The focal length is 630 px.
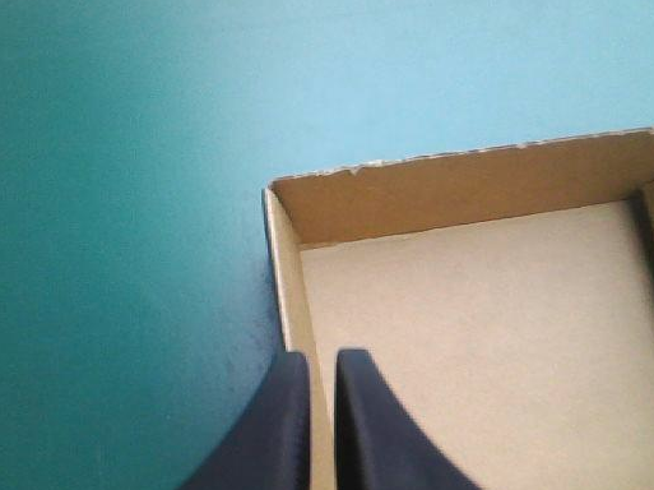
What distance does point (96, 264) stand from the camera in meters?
0.388

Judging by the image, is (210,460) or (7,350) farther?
(7,350)

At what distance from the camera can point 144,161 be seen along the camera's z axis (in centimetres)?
40.7

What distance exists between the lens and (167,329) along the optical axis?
1.244 ft

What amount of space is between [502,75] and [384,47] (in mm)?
83

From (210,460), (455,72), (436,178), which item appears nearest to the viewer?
(210,460)

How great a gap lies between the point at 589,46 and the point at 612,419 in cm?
24.8

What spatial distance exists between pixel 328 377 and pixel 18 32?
1.027 feet

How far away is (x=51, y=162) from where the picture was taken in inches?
15.92

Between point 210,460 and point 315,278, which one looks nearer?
point 210,460

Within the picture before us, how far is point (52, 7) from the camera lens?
434 millimetres

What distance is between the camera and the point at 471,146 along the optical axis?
0.417 metres

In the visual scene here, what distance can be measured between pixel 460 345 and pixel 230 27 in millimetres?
263

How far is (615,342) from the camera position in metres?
0.371

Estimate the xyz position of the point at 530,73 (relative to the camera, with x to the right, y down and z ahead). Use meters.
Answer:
(0.139, -0.117, 0.432)

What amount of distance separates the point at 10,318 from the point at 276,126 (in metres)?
0.201

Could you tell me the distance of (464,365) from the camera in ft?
1.189

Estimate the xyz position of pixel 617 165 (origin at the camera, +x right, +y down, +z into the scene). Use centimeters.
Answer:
(14.9, -4.1, 32.6)

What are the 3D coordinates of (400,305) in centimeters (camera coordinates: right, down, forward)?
(4.3, 3.5, 37.0)

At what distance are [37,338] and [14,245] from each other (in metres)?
0.061

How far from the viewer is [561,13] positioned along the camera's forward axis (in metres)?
0.445

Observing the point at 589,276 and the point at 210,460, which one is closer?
the point at 210,460

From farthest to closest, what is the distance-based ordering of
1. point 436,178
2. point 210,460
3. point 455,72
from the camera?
point 455,72, point 436,178, point 210,460
